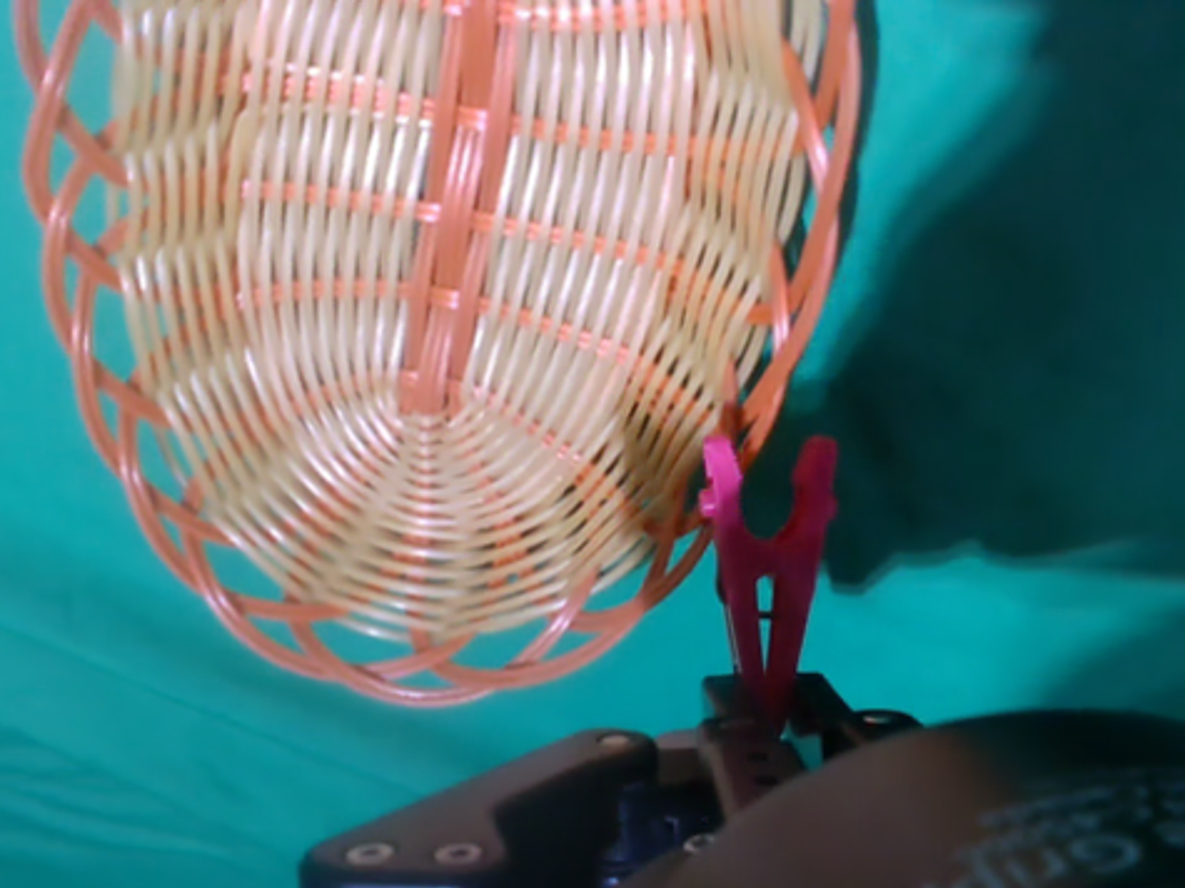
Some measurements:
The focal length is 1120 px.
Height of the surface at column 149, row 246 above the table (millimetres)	25
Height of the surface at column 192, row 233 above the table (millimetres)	19
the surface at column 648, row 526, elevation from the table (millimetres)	24
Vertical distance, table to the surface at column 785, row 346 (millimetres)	35
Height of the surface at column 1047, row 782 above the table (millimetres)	151
